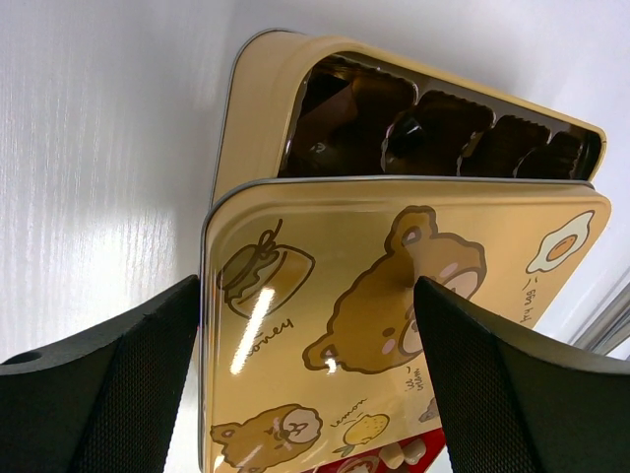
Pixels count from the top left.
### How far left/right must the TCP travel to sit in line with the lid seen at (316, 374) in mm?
Right 3 millimetres.

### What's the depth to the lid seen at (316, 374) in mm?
Approximately 165 millimetres.

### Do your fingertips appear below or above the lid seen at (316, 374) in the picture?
Above.

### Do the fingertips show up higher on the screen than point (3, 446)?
Yes.

